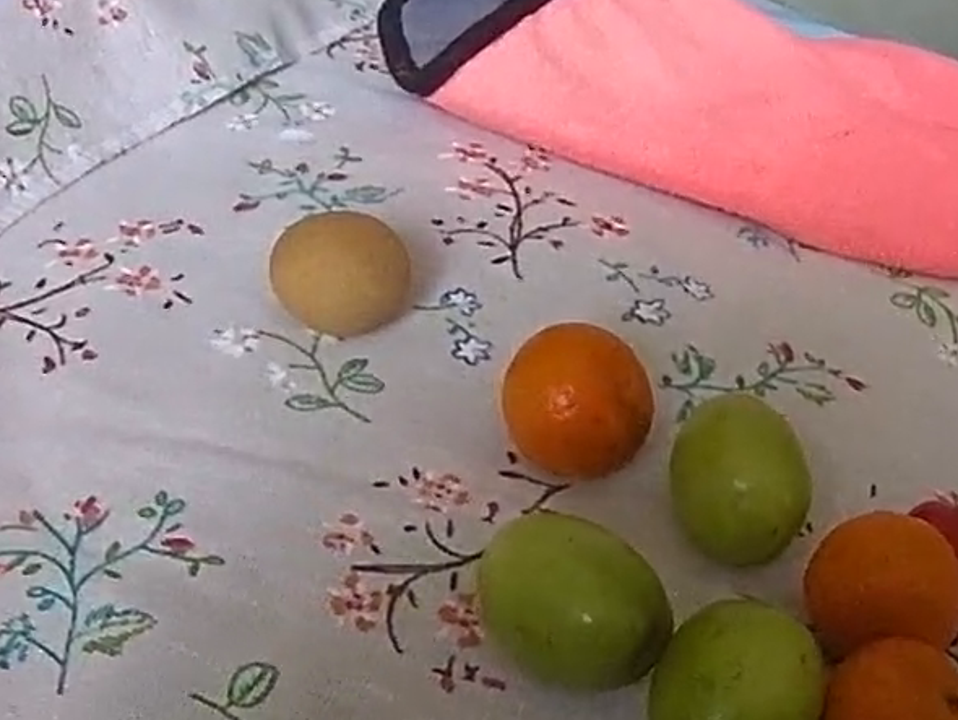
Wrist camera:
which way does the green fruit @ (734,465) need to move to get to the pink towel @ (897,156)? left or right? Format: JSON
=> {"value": "right"}
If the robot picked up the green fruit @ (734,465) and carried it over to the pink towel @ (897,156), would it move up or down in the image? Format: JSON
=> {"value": "up"}
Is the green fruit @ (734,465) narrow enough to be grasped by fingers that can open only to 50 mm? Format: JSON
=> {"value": true}
